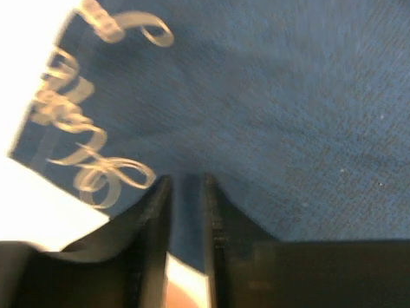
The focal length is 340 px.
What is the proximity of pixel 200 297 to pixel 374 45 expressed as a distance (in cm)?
14.9

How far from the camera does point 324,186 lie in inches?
6.41

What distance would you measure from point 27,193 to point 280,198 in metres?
0.134

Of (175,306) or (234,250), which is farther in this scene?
(175,306)

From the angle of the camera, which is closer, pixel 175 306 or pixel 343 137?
pixel 343 137

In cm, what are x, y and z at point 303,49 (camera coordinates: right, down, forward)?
(4.4, -4.7, 15.1)

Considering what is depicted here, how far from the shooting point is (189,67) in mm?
158

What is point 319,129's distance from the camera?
6.19 inches

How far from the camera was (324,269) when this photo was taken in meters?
0.033

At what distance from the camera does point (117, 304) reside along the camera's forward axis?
0.077 metres

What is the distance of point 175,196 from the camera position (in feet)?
0.567

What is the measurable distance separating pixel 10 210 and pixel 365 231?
0.609 feet

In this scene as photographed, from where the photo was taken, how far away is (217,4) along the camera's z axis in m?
0.151

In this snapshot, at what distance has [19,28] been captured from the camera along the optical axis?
0.542ft

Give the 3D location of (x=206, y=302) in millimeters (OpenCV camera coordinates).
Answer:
(1, 78, 184)

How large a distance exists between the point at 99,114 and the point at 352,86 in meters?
0.119

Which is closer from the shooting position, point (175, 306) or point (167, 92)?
point (167, 92)
